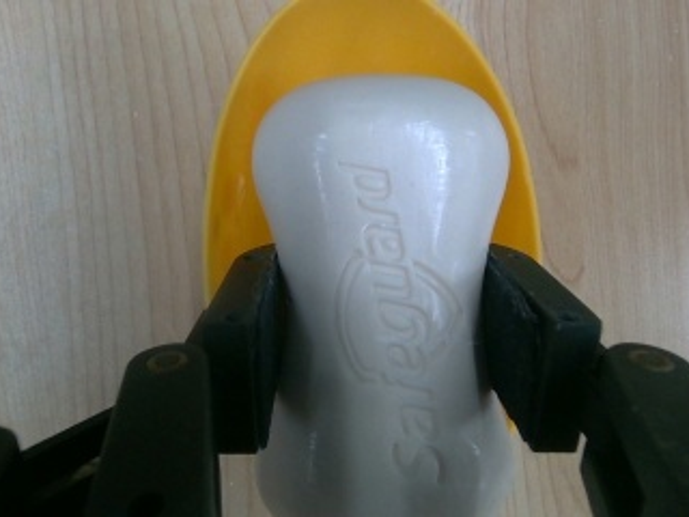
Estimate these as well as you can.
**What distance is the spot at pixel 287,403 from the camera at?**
Approximately 3.5 in.

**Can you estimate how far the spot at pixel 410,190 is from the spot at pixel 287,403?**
Approximately 1.8 in.

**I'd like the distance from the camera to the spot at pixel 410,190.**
Close to 3.3 in.

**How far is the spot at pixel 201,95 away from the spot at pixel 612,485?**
My estimate is 5.8 in.

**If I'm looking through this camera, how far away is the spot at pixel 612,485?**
That's 2.6 in.

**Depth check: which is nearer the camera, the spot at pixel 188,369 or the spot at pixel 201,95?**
The spot at pixel 188,369, it seems.

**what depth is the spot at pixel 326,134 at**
I'd say 3.3 in.

